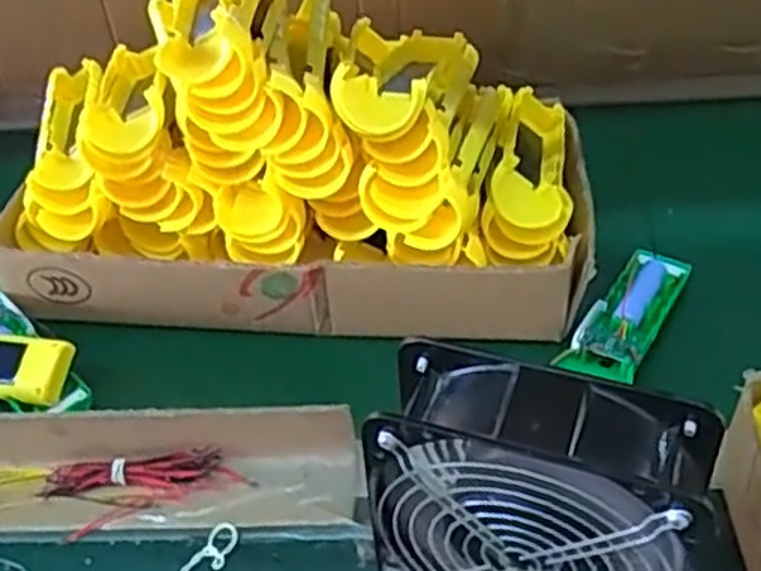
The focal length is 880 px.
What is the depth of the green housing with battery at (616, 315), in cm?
60.6
